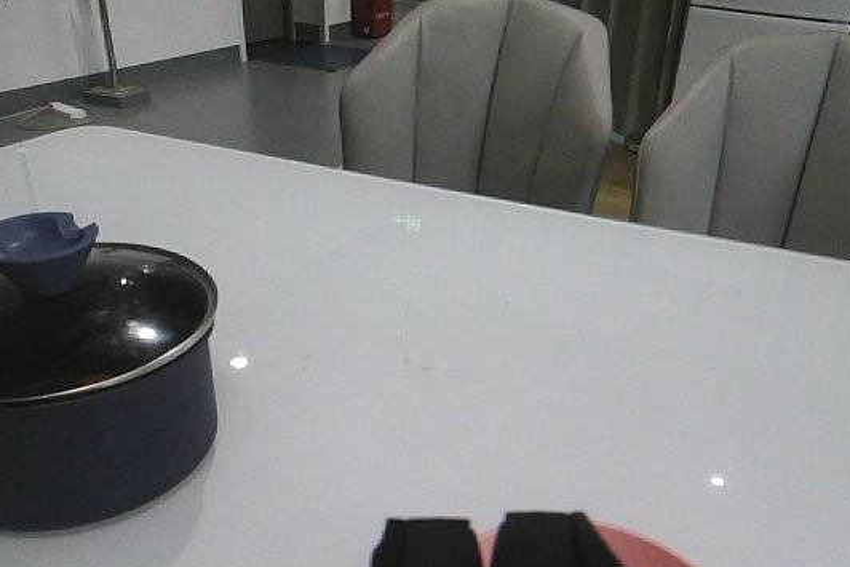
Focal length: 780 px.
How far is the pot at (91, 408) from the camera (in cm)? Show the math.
Real span ~ 15.9 cm
Opposite edges: (89, 227), (89, 521)
Span in pixels = 521 - 227 = 294 px
Depth = focal length * real span / span in pixels = 780 * 15.9 / 294 = 42.2 cm
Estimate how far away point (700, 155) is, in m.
1.223
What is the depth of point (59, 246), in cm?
42.6
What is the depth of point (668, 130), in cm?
120.1
